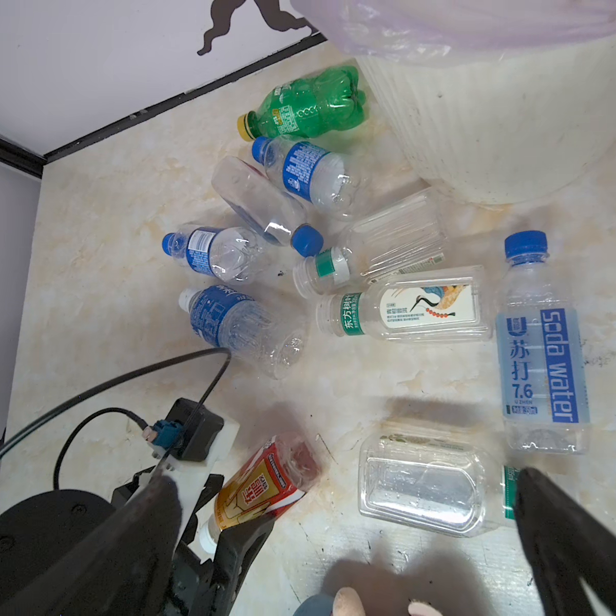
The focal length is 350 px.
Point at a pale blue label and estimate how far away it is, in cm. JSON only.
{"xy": [214, 302], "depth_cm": 37.4}
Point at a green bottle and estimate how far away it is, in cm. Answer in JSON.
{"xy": [317, 103], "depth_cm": 38.2}
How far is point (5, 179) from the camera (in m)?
0.663
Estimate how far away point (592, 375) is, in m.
0.286
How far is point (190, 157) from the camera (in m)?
0.519
